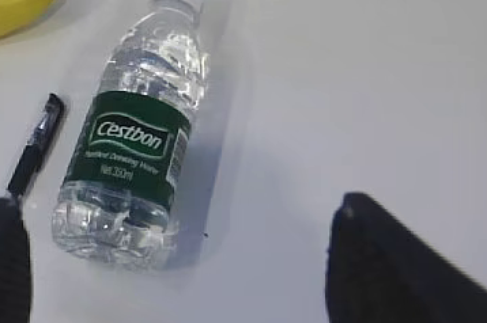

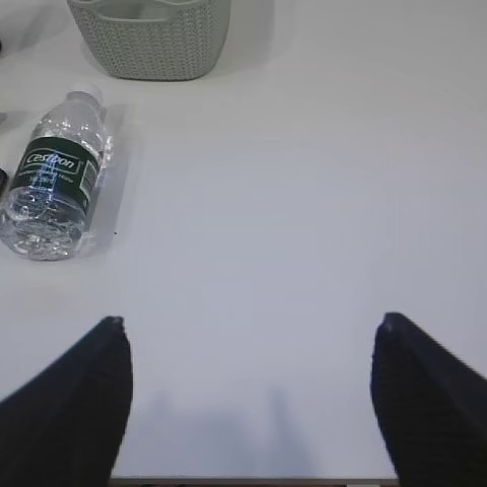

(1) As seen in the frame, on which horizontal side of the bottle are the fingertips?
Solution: Right.
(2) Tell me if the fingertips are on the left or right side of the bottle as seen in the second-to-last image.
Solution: Right.
